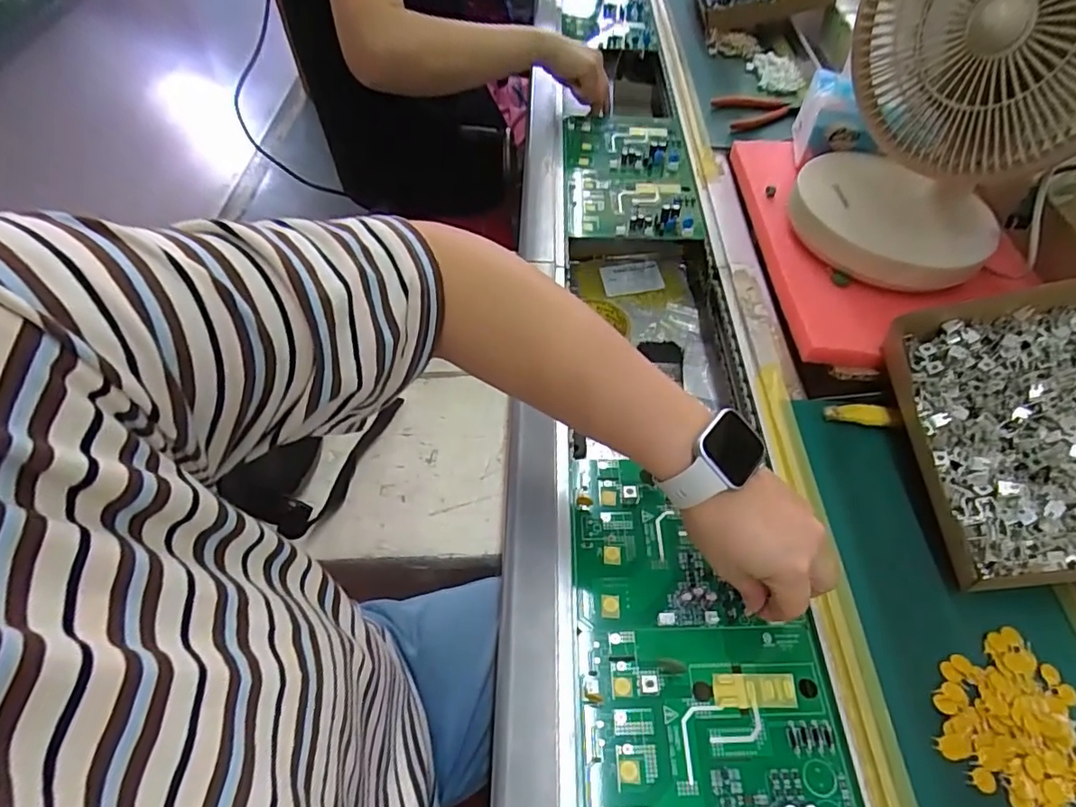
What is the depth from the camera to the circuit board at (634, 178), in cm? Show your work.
Edge pixels: (565, 178), (694, 178)
Actual size across the line of sight ≈ 16.0 cm
Apparent size = 694 − 565 = 129 px
Focal length ≈ 560 px
Distance from the camera = focal length × actual size / apparent size = 560 × 16.0 / 129 = 69.5 cm
